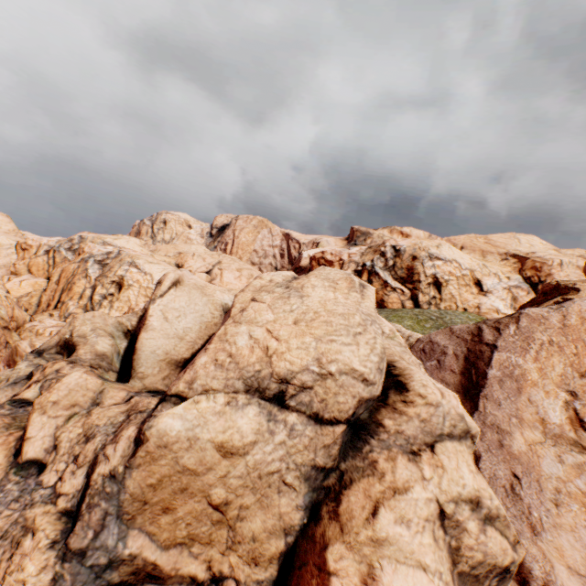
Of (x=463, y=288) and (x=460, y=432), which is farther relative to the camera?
(x=463, y=288)

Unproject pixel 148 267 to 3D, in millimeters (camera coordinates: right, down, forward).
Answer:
(-22702, -3964, 46125)

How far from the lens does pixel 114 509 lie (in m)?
3.43

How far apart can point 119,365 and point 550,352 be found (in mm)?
9291

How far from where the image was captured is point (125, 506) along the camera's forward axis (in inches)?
137

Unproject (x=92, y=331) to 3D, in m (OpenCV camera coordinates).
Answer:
(-4.88, 0.95, 7.15)

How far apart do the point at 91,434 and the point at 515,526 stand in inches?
247

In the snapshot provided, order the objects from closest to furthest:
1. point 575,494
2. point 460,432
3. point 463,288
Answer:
point 460,432
point 575,494
point 463,288

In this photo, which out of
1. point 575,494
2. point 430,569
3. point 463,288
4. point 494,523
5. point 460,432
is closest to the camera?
point 430,569

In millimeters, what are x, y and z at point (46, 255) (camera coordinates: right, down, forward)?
(-46583, -7000, 55312)

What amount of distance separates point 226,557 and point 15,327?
41.9 metres

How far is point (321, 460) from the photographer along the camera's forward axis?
135 inches

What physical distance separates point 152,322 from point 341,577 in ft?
16.9

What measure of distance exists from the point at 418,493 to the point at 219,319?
17.3ft

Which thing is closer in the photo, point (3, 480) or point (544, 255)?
point (3, 480)

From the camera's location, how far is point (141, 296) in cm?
4409

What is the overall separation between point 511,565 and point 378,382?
2.00m

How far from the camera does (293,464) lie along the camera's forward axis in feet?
11.2

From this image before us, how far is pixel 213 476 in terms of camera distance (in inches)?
134

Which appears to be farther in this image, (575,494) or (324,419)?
(575,494)

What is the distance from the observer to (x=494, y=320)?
5875mm

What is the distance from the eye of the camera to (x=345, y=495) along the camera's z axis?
125 inches

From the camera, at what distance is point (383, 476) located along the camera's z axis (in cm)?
316
